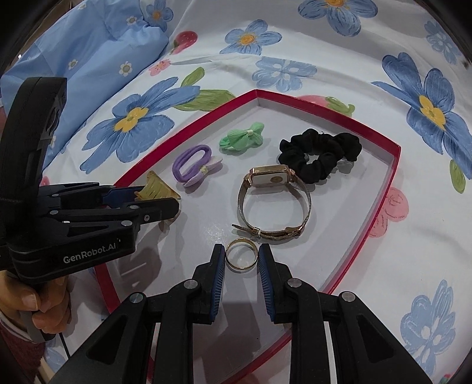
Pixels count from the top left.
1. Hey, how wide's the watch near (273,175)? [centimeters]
Approximately 6.1 centimeters.
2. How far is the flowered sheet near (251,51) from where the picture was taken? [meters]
Looks like 0.293 meters.
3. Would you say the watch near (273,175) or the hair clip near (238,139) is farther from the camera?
I'd go with the hair clip.
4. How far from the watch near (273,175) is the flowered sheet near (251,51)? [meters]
~0.341 meters
